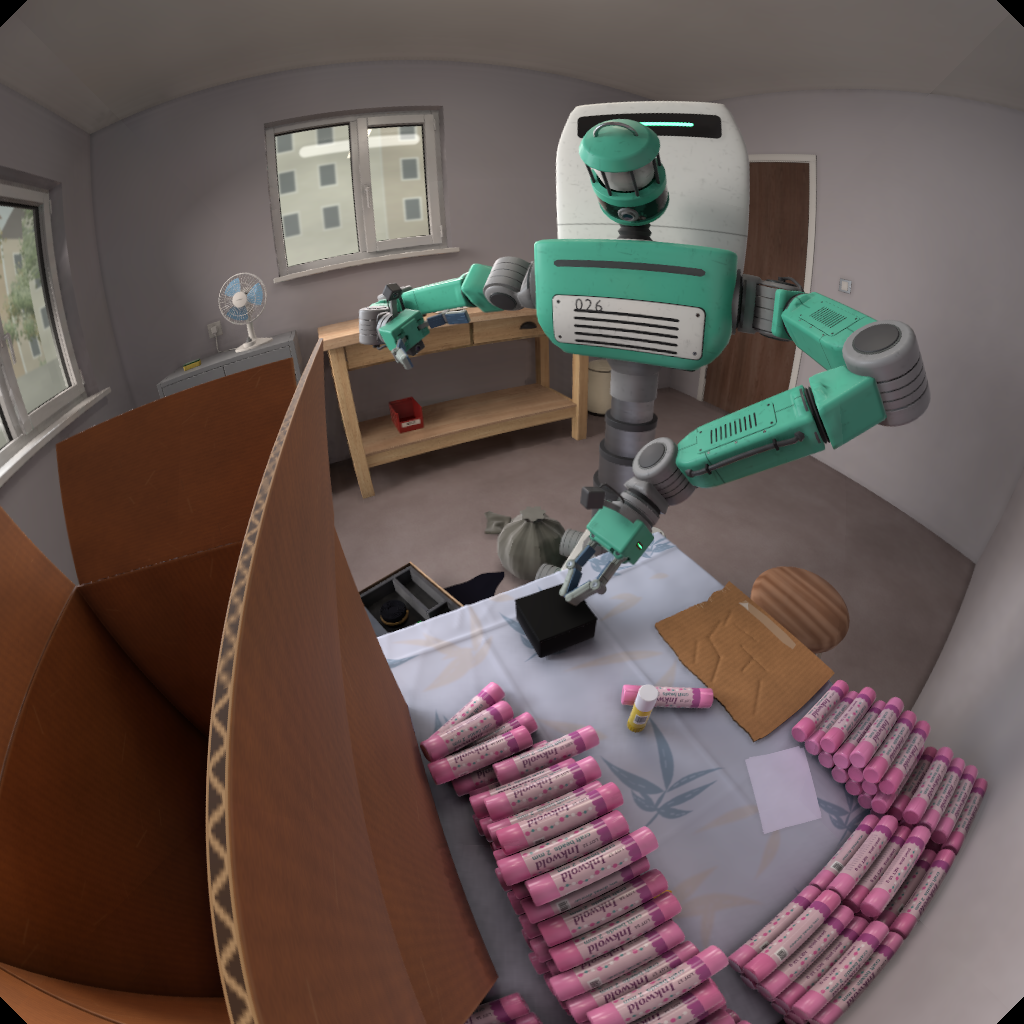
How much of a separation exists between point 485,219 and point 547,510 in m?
1.84

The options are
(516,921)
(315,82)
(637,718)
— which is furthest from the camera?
(315,82)

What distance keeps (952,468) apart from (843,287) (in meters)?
1.25

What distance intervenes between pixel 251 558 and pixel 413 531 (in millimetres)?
1930

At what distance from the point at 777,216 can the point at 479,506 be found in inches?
107.89

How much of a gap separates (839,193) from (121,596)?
10.790ft

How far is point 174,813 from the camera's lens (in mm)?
265

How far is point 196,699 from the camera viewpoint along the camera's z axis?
36.4cm

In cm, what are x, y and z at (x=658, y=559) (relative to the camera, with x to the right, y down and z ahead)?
(25.4, 8.2, 70.4)

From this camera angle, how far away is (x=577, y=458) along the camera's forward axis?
96.95 inches

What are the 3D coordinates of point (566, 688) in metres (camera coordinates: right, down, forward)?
(0.070, 0.227, 0.511)

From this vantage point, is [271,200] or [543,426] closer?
[271,200]

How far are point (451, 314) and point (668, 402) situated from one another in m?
2.94

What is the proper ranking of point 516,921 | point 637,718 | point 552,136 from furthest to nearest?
point 552,136
point 637,718
point 516,921

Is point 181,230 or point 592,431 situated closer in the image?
point 181,230

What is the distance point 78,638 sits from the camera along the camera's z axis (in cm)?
23.1

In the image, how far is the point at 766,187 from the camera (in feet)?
6.25

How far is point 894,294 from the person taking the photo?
1482mm

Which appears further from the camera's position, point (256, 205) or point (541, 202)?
point (541, 202)

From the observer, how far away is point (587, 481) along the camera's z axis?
2.24m

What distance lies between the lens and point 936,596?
1285 mm

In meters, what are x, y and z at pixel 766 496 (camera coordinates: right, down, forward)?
(1.399, -0.085, 2.049)

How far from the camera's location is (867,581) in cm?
144.8
